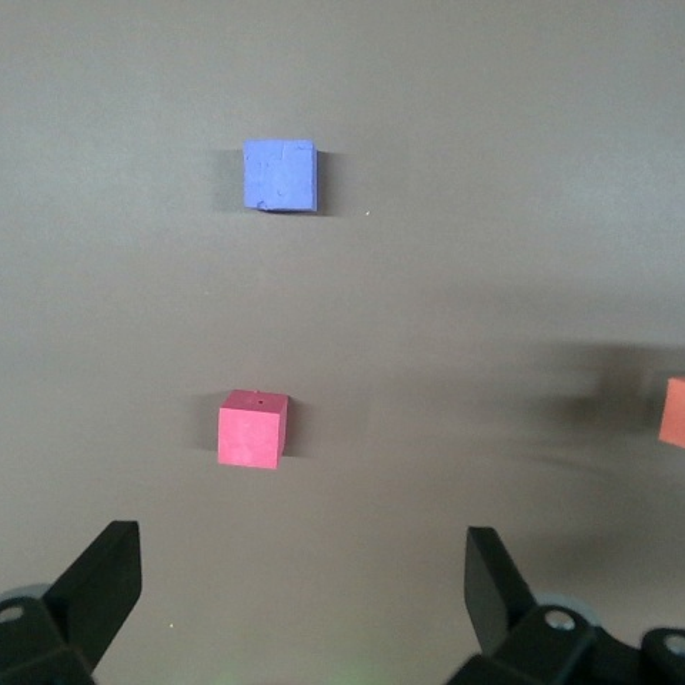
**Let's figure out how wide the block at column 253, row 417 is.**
Roughly 64mm.

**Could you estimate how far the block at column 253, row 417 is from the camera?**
It's about 538mm away.

